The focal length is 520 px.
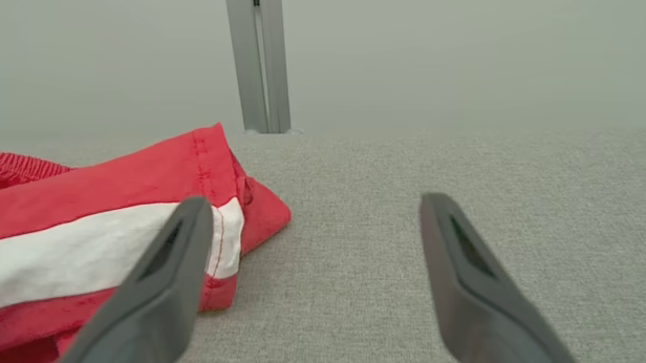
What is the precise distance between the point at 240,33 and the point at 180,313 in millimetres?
704

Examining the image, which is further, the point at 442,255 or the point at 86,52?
the point at 86,52

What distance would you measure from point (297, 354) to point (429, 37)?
0.574 m

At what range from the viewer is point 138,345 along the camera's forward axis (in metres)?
0.074

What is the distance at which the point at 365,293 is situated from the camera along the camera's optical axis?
0.285 m

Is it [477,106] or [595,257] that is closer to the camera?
[595,257]

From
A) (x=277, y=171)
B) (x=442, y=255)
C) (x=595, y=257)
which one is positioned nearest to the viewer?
(x=442, y=255)

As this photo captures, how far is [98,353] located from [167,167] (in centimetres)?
21.6

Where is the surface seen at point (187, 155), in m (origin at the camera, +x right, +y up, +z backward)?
(-0.076, 0.015, -0.290)

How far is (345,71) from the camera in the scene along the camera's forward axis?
0.760 meters

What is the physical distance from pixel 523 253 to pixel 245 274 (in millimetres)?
163

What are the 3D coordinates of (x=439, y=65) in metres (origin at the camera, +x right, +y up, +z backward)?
(0.167, 0.165, -0.744)

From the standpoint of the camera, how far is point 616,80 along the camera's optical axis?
73.6 centimetres

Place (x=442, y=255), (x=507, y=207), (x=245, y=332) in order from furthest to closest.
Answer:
(x=507, y=207), (x=245, y=332), (x=442, y=255)

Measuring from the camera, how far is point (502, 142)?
453 mm

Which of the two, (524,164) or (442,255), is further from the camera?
(524,164)

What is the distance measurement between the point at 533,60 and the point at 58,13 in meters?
0.688

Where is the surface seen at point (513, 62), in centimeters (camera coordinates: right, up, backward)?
(26.6, 16.6, -73.4)

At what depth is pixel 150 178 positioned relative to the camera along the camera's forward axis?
0.267 meters

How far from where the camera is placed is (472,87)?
2.482ft

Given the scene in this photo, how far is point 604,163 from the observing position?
413 millimetres

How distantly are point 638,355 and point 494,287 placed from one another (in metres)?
0.213

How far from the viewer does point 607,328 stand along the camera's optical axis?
263 mm
